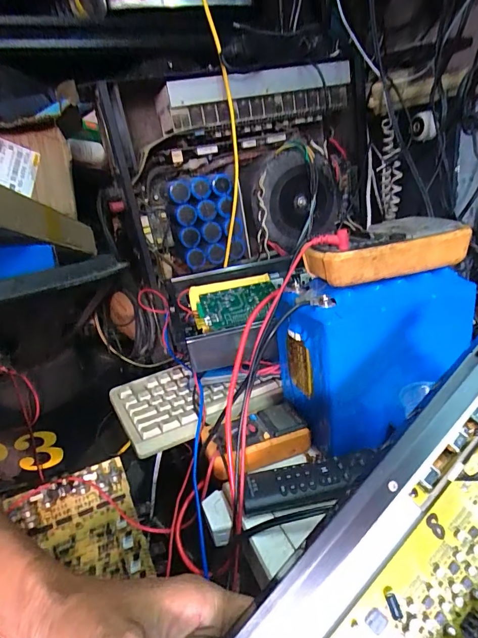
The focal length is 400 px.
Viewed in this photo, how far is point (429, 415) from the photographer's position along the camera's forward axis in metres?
0.23

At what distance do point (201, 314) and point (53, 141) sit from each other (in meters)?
0.35

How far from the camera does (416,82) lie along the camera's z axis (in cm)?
59.0

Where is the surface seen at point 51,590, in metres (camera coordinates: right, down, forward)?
(-0.115, 0.166, 0.243)

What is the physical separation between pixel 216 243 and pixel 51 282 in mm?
316

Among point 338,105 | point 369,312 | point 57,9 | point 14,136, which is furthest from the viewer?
point 57,9

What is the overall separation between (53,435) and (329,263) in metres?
0.43

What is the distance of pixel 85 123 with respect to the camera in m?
0.79

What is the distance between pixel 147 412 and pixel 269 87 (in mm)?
560

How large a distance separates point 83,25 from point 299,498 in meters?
0.89

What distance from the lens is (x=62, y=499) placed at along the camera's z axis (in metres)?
0.54

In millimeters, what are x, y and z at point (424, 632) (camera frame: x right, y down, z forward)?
(105, 178, 225)

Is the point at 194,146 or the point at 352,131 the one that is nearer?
the point at 194,146

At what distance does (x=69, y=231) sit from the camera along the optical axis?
0.58 m

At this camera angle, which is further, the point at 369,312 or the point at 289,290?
the point at 289,290

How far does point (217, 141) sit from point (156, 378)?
0.40 meters

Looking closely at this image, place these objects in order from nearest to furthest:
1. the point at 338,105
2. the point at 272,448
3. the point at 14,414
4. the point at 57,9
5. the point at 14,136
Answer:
the point at 272,448 < the point at 14,414 < the point at 14,136 < the point at 338,105 < the point at 57,9

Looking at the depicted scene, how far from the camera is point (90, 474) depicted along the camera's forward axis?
0.54 metres

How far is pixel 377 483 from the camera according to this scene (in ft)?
0.74

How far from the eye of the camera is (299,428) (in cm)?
43.1

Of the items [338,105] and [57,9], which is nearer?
[338,105]

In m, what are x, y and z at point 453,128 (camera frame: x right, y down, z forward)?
(0.300, -0.266, 0.555)

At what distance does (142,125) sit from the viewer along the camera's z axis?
0.67 meters
